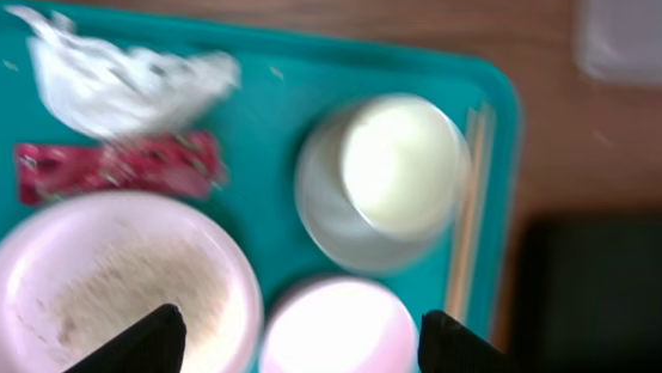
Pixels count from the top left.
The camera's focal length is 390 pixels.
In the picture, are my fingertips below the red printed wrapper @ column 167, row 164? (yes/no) Yes
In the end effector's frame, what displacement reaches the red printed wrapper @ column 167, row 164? 89 millimeters left / 27 millimeters down / 166 millimeters forward
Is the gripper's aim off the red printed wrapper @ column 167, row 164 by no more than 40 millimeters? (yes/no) No
